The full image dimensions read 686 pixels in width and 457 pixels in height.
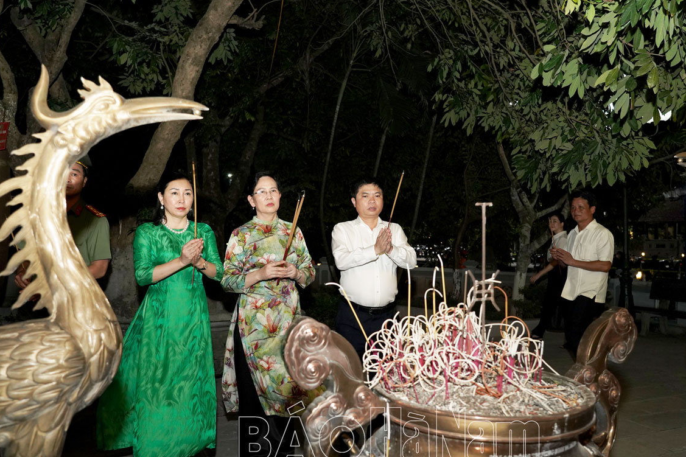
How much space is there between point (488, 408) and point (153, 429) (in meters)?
1.86

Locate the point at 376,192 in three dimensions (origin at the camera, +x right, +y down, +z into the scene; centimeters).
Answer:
(21, -22, 359)

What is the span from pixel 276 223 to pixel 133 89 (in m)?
3.87

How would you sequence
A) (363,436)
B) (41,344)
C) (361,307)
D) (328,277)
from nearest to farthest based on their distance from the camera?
(41,344) → (363,436) → (361,307) → (328,277)

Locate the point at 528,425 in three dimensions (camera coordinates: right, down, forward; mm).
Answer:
(505, 536, 1597)

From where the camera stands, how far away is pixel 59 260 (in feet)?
5.47

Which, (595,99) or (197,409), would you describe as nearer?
(197,409)

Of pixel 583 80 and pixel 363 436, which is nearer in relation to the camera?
pixel 363 436

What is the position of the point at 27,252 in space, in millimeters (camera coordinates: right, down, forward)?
(-889, 67, 1650)

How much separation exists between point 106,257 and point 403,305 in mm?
7425

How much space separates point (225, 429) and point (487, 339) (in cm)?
267

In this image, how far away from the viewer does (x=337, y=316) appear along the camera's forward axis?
3.55m

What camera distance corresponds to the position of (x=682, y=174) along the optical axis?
399 inches

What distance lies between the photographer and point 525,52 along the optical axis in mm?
5332

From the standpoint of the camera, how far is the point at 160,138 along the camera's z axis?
5264mm

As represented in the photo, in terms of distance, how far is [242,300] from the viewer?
129 inches

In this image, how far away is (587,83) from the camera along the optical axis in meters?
3.89

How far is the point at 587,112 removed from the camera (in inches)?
195

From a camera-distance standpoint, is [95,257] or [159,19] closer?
[95,257]

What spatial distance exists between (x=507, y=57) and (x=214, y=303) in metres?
4.40

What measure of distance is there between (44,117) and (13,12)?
17.2ft

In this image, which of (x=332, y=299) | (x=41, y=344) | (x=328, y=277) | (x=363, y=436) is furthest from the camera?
(x=328, y=277)

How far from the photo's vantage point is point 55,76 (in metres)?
5.72
